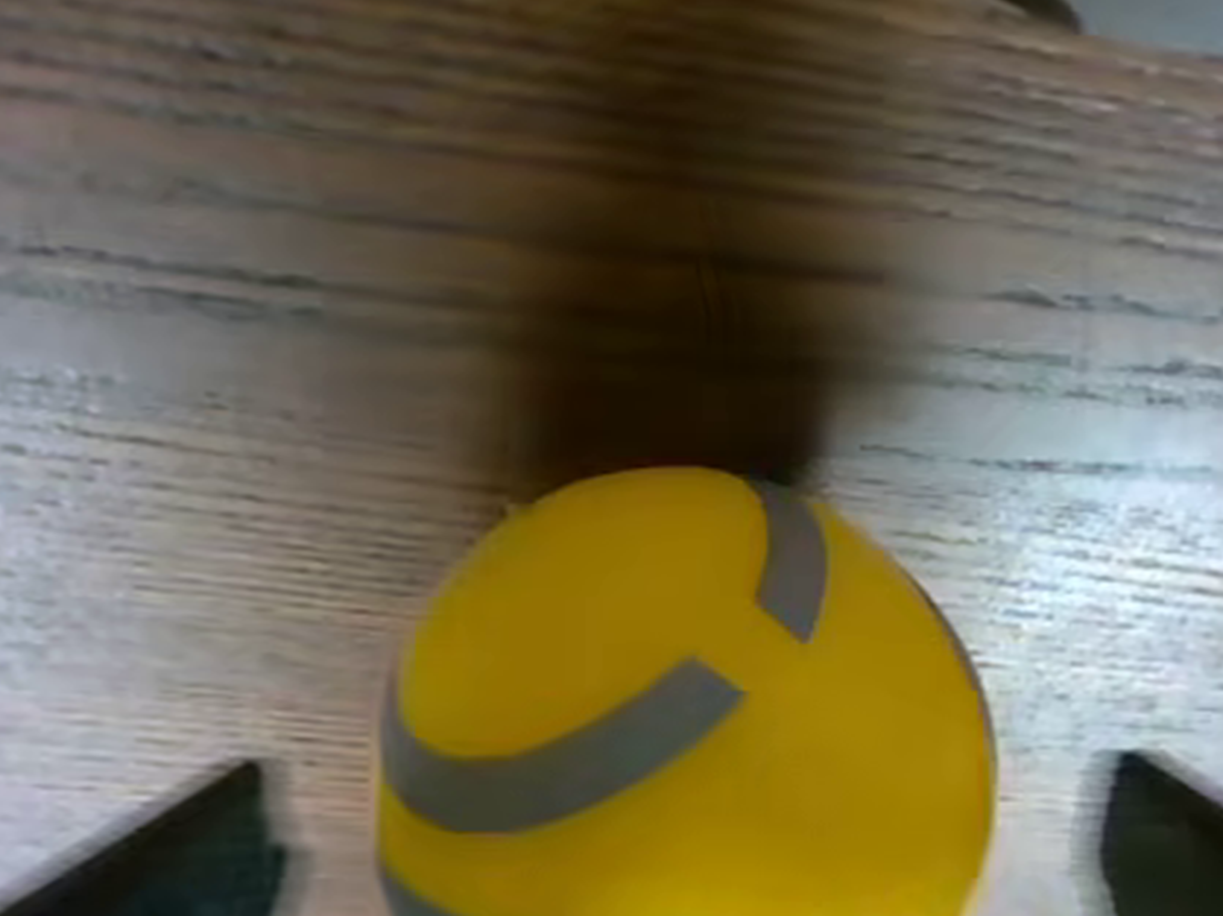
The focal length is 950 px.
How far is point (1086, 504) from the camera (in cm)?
11.8
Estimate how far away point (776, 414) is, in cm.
10.8
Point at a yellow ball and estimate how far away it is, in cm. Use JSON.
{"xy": [686, 788], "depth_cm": 6.7}
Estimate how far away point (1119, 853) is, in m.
0.093
